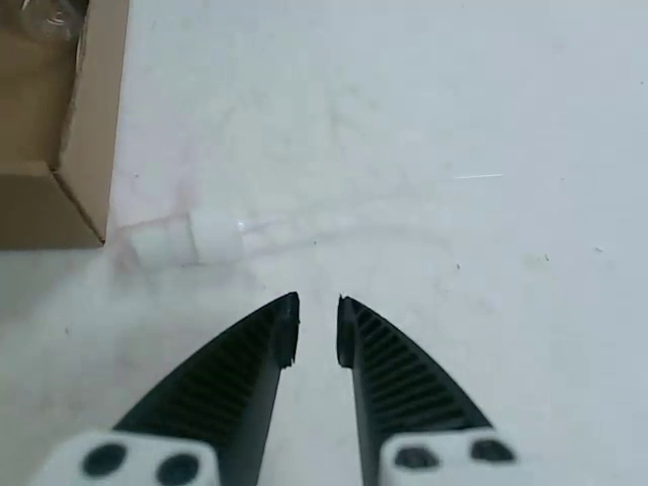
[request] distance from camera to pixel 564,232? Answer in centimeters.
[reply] around 22.2 cm
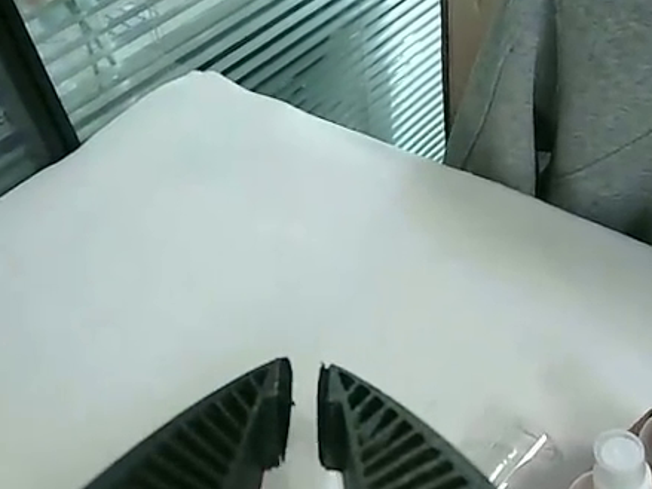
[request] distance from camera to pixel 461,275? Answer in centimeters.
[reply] around 50.2 cm
